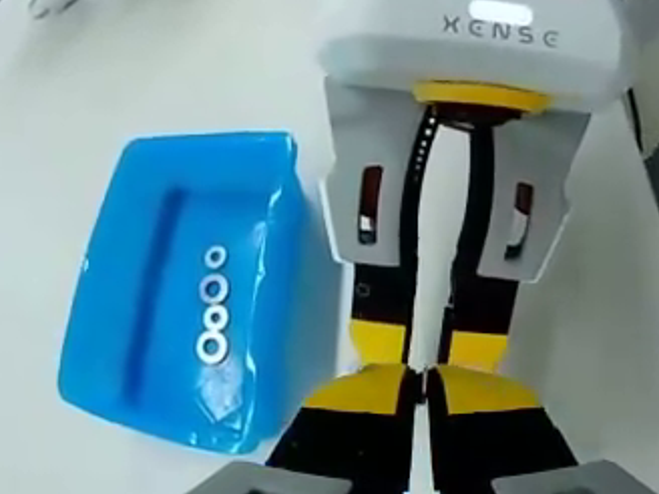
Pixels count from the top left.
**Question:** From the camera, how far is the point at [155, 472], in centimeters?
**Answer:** roughly 21.4 centimeters

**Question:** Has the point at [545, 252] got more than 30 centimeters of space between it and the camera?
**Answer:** no

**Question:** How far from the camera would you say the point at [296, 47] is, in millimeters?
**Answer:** roughly 345 millimeters

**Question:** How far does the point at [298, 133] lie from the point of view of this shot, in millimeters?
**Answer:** roughly 299 millimeters

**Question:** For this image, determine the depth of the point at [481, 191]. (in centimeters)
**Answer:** roughly 13.6 centimeters

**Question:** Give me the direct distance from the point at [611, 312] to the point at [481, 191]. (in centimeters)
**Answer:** roughly 13.9 centimeters

